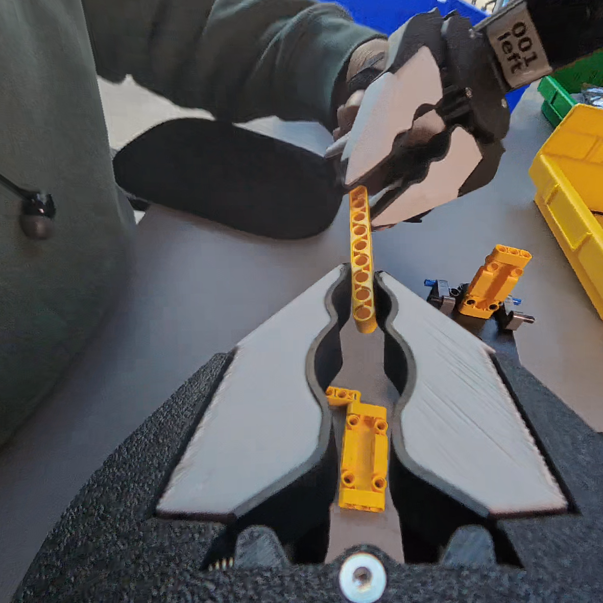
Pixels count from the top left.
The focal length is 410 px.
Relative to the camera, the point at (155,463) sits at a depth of 7.4 centimeters.
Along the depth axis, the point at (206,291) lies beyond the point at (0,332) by 8.5 centimeters.
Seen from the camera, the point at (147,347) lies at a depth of 25.8 centimeters.
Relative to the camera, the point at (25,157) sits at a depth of 22.2 centimeters.
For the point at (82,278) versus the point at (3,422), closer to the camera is the point at (3,422).
